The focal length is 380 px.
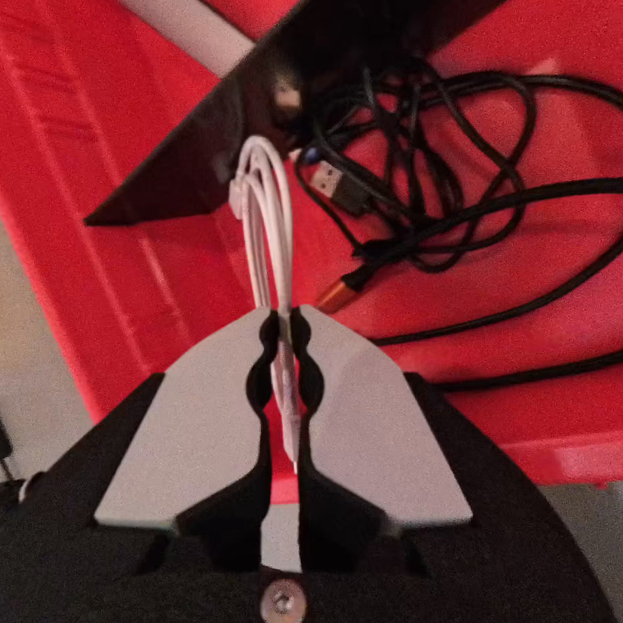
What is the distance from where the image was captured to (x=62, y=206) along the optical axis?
0.513 feet

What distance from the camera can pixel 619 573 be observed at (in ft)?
0.517

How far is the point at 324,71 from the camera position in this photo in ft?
0.442

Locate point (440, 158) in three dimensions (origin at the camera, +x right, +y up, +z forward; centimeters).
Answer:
(4.8, 5.7, 15.5)

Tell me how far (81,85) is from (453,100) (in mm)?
165

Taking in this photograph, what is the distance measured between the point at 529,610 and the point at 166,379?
0.260 feet

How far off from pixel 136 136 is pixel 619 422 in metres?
0.231

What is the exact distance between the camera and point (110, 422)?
7.7 cm

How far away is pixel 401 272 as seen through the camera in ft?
0.584

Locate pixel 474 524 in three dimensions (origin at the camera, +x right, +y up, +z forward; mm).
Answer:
(26, -35, 61)

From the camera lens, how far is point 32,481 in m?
0.448

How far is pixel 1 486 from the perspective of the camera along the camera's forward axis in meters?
0.500

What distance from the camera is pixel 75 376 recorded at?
139 mm

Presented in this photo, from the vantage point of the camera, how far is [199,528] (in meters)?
0.061

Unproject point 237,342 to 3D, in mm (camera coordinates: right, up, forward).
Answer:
(-21, -10, 104)
